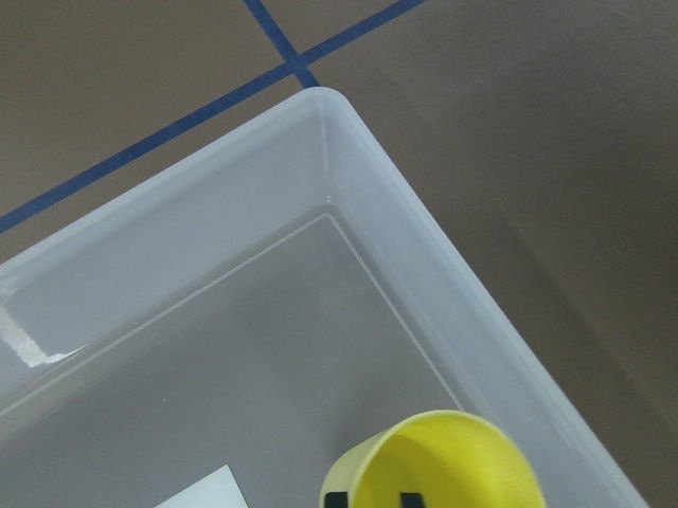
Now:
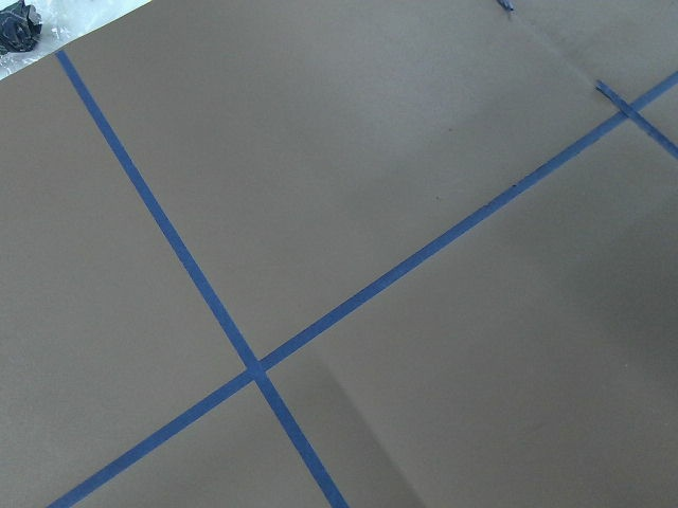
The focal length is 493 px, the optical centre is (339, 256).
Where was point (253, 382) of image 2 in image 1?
[292, 75]
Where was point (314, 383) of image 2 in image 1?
[362, 78]
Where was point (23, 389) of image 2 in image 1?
[23, 74]
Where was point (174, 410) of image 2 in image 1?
[199, 99]
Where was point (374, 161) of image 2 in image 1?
out of view
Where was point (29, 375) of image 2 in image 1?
[30, 60]
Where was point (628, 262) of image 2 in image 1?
out of view
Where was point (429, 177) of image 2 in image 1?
out of view
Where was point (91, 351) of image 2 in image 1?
[103, 39]
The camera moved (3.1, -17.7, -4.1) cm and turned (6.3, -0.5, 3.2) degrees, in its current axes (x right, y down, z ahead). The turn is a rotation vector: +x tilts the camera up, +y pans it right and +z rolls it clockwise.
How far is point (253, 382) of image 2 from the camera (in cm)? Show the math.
Match in image 1: (292, 75)
Lens distortion: small
Corrected for the turn = (292, 75) rotated by (-6.3, 0.5, -3.2) degrees = (290, 137)
Shift in y = 137 - 382 = -245 px
Pixels from centre = 137 - 256 = -119 px
Depth = (focal length * move down - pixels from centre * move ahead) / shift = (493 * (-17.7) - (-119) * (-4.1)) / (-245) = (-8726.1 - 487.9) / (-245) = -9214 / (-245) = 37.6 cm
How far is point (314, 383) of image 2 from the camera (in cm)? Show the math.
Match in image 1: (362, 78)
Lens distortion: small
Corrected for the turn = (362, 78) rotated by (-6.3, 0.5, -3.2) degrees = (357, 136)
Shift in y = 136 - 383 = -247 px
Pixels from centre = 136 - 256 = -120 px
Depth = (focal length * move down - pixels from centre * move ahead) / shift = (493 * (-17.7) - (-120) * (-4.1)) / (-247) = (-8726.1 - 492) / (-247) = -9218.1 / (-247) = 37.3 cm
